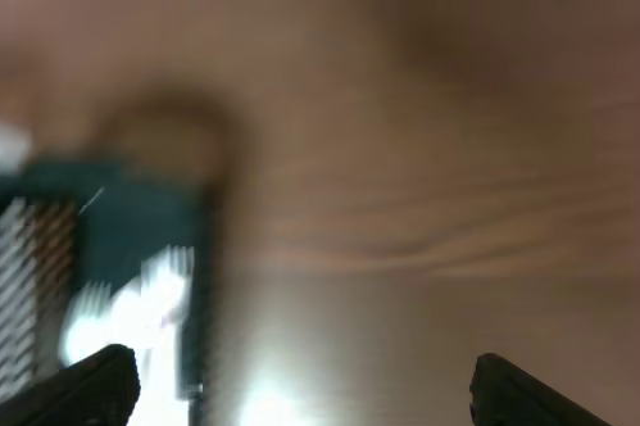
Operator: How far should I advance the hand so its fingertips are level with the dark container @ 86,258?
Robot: 20.2 centimeters more.
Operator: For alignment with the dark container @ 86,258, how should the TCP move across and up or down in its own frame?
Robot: It's 16.3 centimeters to the left and 7.9 centimeters down in the gripper's frame.
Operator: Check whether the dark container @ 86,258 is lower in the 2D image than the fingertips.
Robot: No.
